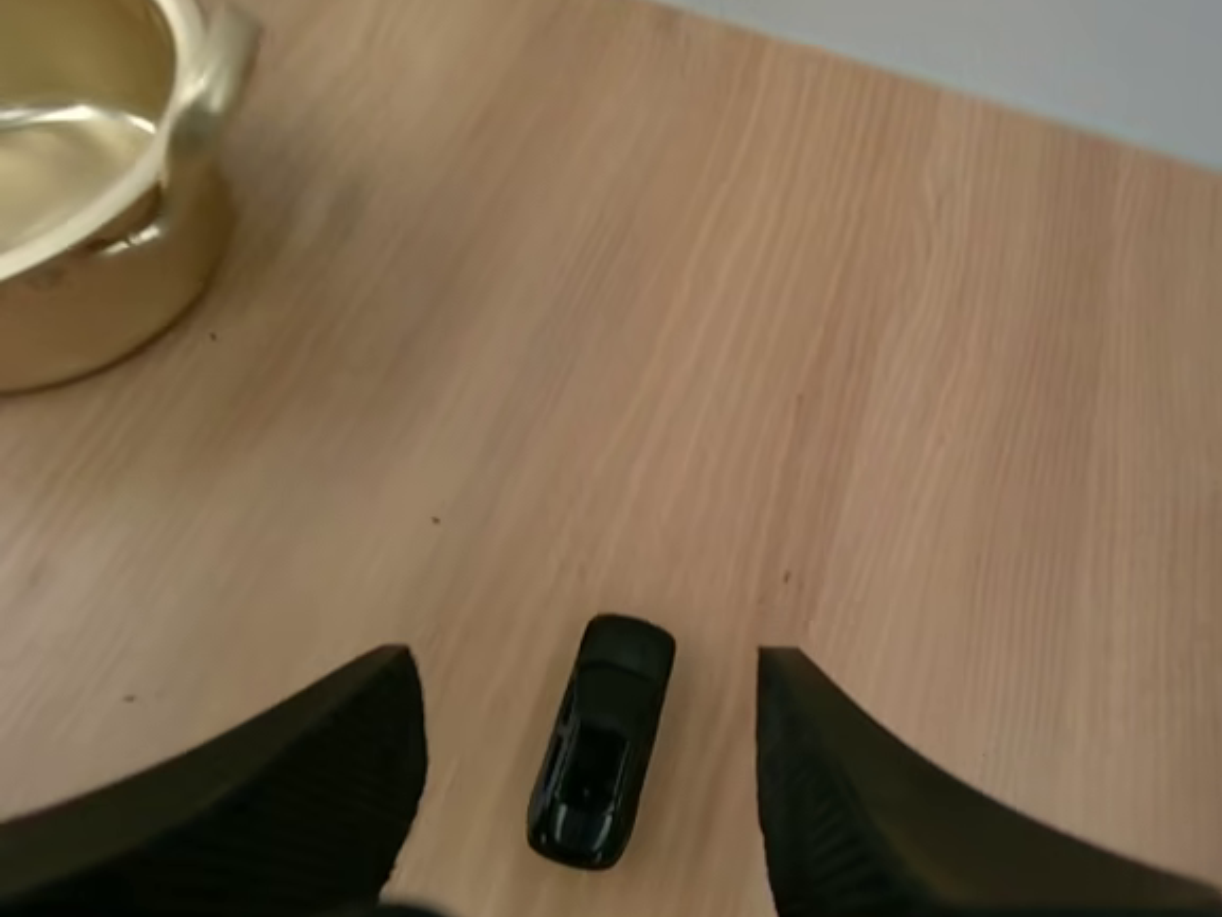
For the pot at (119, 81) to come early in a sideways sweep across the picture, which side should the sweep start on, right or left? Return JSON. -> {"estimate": "left"}
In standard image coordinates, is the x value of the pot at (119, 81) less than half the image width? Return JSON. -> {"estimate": "yes"}
